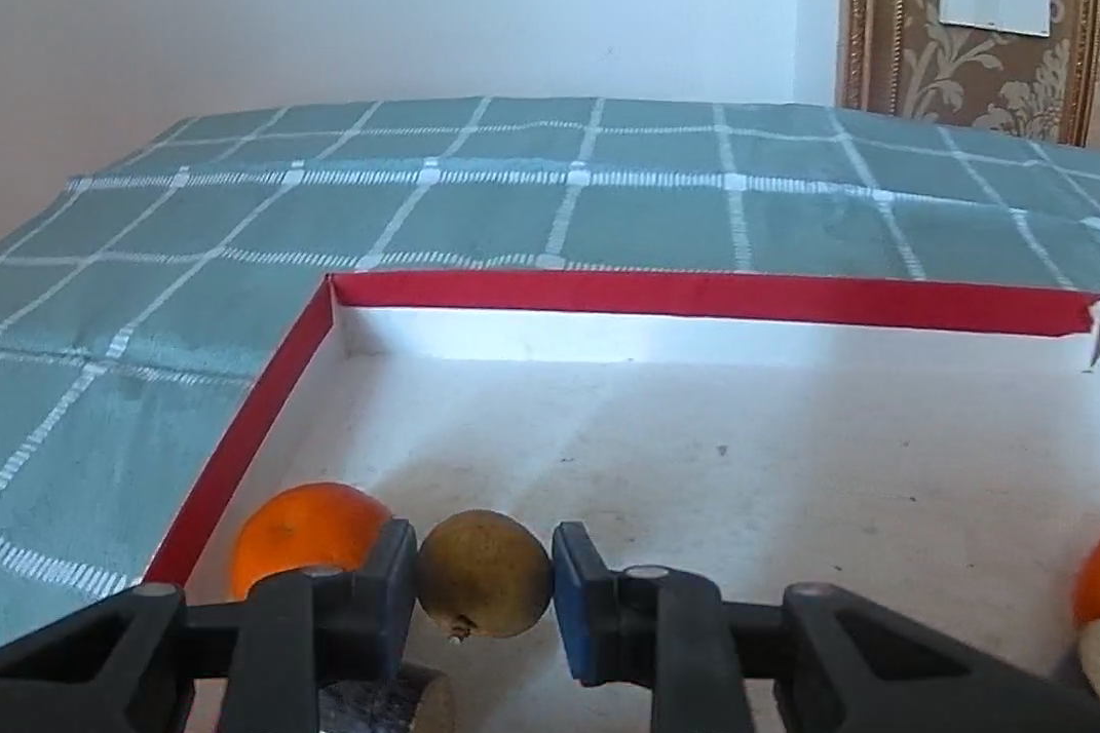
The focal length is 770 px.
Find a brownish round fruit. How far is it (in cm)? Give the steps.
Location: (482, 570)
Endpoints: (481, 509), (486, 635)
Size in pixels = sqrt((486 - 481)**2 + (635 - 509)**2) = 126 px
Actual size ~ 2.3 cm
Distance = focal length * actual size / size in pixels = 770 * 2.3 / 126 = 14.1 cm
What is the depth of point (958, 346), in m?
0.25
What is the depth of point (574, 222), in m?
0.39
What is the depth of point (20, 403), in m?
0.28
